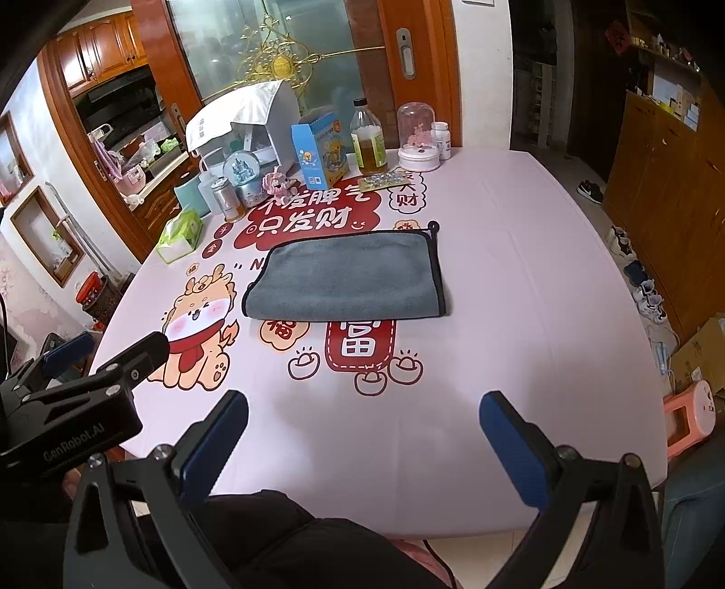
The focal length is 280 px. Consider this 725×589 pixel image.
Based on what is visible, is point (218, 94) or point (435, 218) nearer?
point (435, 218)

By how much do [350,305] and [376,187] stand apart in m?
0.35

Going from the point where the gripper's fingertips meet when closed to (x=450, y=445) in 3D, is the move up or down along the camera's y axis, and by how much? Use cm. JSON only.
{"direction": "down", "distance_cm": 10.9}

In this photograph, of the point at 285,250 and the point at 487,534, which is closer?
the point at 487,534

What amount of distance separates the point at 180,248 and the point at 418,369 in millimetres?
615

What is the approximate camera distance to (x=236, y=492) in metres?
0.26

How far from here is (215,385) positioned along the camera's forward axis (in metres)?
0.36

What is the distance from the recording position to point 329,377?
0.34 m

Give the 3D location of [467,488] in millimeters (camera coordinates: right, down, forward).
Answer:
(110, 188, 236)

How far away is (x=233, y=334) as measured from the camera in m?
0.41

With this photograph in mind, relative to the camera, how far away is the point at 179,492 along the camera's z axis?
0.06m

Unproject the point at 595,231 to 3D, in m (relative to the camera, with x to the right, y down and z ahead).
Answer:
(0.487, -0.170, 0.413)

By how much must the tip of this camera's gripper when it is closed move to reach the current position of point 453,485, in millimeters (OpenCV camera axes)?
(94, 148, 112)

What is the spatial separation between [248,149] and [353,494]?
31.66 inches

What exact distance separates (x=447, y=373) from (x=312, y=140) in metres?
0.53

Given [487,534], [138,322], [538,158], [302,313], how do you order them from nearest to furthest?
[487,534] → [302,313] → [138,322] → [538,158]

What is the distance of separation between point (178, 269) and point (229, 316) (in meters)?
0.28

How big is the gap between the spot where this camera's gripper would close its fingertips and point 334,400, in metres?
0.21

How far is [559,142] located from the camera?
217.0 cm

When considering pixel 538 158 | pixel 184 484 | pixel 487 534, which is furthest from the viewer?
pixel 538 158

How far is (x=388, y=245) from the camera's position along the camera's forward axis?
17.67 inches

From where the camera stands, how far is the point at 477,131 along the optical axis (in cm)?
64.7

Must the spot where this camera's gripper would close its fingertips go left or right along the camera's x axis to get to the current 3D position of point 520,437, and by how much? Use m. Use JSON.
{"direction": "right", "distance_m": 0.052}

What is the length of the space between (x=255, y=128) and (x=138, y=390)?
0.67m

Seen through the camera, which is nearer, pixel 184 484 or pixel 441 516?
pixel 184 484

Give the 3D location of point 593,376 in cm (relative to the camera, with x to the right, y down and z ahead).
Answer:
(30.7, 8.6, 26.7)

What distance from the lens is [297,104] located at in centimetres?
63.2
